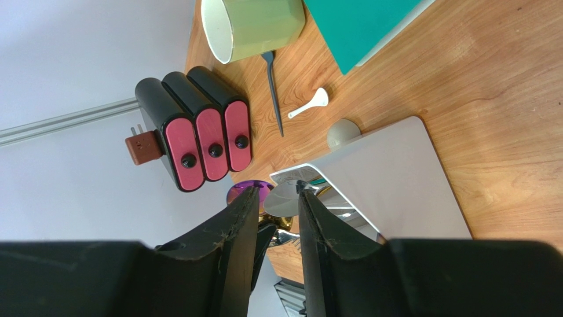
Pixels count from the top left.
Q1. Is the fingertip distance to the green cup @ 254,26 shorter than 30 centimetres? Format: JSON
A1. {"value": true}

